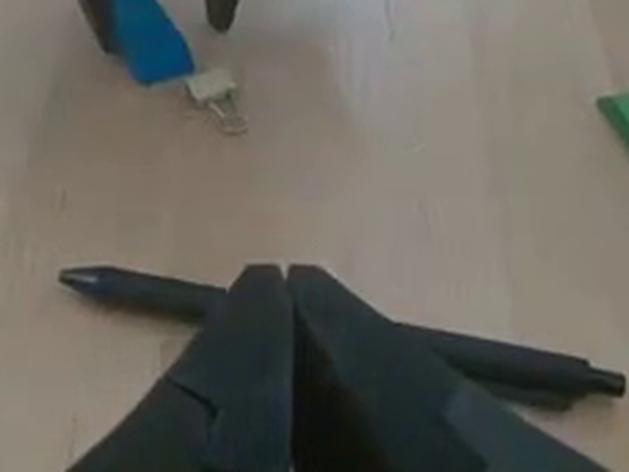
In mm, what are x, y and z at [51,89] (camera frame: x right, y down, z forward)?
(-84, -47, 279)

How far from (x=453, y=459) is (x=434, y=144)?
0.223 metres

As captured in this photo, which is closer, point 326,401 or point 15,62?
point 326,401

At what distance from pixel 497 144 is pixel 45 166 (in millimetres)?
138

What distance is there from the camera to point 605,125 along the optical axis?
0.975ft

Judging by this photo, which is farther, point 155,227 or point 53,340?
point 155,227

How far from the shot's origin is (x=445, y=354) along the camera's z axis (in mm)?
231

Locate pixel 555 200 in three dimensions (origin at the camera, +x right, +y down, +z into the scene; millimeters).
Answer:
(69, -11, 273)

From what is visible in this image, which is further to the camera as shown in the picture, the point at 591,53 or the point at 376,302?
the point at 591,53

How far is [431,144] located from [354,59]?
0.143 ft

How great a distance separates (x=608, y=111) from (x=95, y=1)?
16.7cm

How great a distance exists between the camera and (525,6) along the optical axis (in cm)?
33.2

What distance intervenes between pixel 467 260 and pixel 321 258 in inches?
1.59

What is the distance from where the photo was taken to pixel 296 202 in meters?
0.262

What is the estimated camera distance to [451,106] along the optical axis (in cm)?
29.5

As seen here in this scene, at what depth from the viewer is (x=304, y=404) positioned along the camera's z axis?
90 millimetres

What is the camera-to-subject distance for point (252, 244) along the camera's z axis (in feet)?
0.822

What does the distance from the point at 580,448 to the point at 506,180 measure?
84mm

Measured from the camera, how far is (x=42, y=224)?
246mm

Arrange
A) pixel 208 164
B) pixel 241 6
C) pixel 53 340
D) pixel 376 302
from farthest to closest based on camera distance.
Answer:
pixel 241 6 → pixel 208 164 → pixel 376 302 → pixel 53 340

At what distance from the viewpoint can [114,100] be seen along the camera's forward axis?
0.279 m

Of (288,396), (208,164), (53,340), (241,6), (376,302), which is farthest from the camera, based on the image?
(241,6)

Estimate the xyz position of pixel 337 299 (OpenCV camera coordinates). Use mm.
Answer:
(2, 7, 99)
